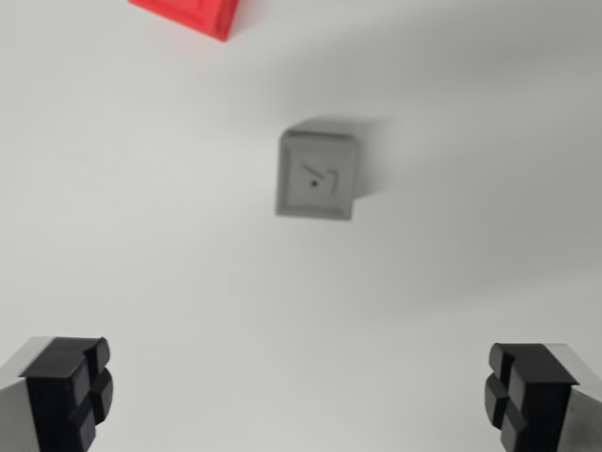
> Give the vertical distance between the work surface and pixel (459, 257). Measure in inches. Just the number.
0.0
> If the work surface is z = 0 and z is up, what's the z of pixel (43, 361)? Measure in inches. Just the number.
11.4
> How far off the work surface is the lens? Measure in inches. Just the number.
14.6
